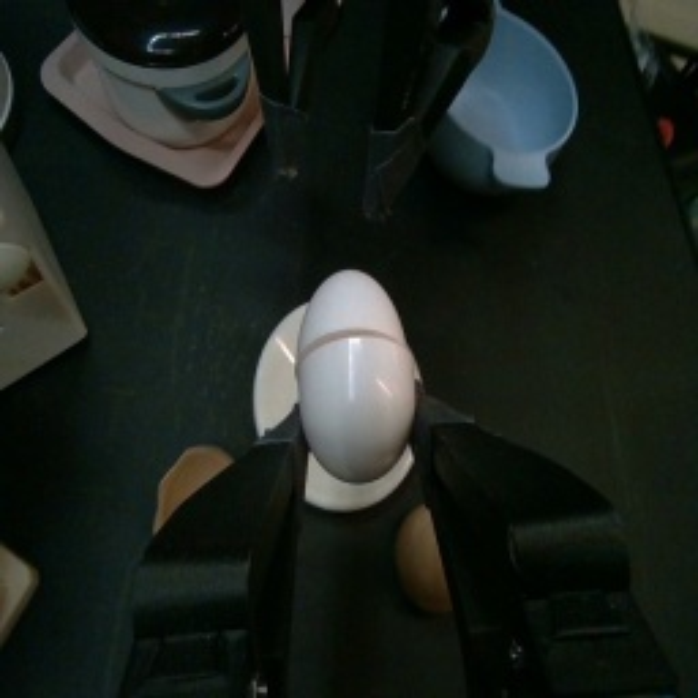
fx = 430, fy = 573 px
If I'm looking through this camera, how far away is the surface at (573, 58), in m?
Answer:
Approximately 0.42 metres.
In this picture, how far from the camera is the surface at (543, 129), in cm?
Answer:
Approximately 32 centimetres.
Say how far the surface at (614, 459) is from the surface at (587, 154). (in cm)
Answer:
Approximately 21 centimetres.
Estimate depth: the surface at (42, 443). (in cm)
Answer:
Approximately 22 centimetres.
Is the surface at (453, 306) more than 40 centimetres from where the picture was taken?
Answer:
No.
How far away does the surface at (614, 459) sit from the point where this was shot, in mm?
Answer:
Approximately 280 millimetres.
